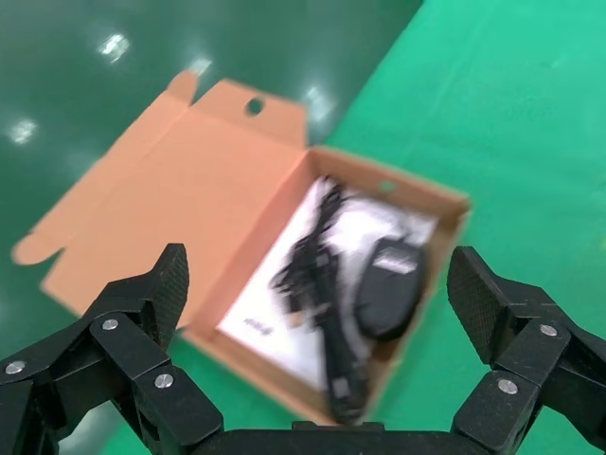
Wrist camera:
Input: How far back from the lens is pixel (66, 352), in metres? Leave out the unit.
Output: 0.097
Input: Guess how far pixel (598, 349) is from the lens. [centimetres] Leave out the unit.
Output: 9.9
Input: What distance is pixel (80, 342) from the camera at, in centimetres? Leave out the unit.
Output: 10.2
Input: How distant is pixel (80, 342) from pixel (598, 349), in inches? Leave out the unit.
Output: 5.0
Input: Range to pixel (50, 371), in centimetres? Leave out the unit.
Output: 9.1
